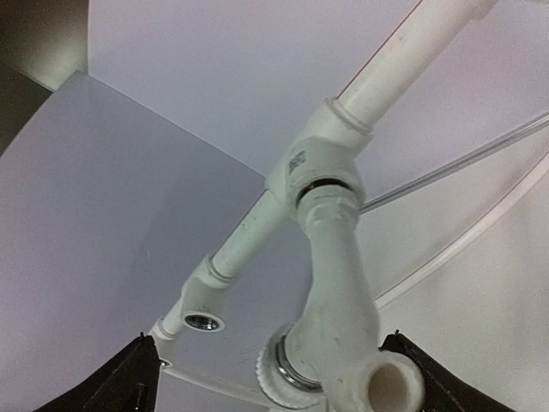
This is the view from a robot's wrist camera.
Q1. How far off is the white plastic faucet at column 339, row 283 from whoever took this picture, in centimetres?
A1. About 9.0 cm.

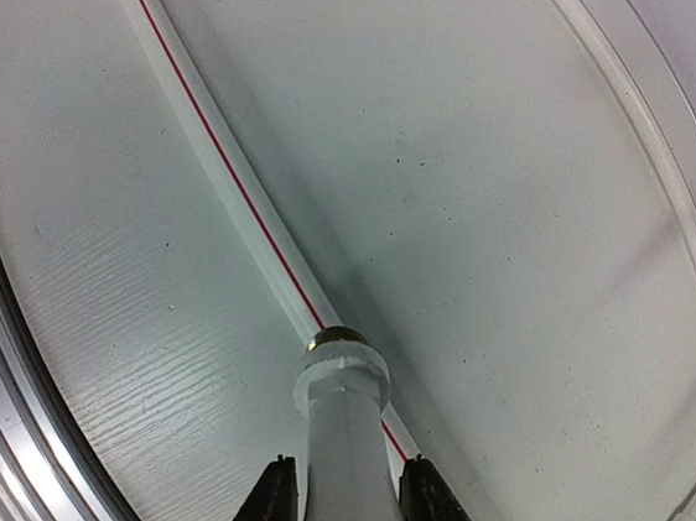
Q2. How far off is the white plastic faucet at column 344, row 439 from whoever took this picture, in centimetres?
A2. About 9.2 cm.

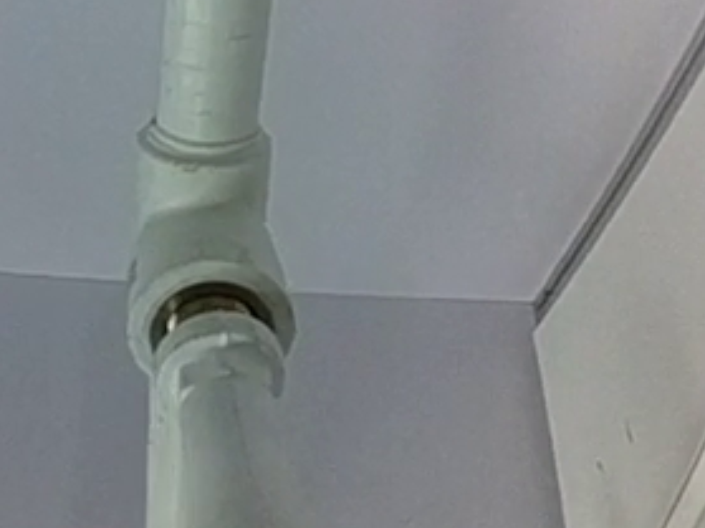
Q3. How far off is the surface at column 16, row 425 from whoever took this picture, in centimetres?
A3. About 82.6 cm.

